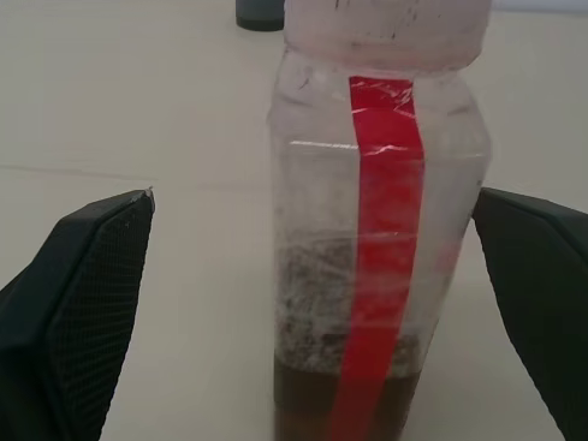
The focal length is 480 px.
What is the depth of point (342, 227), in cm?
8.8
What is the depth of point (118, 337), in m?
0.078
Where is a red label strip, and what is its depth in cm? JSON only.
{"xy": [382, 101], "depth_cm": 8.2}
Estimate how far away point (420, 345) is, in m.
0.109
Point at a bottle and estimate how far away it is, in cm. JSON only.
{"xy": [382, 143], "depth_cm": 7.9}
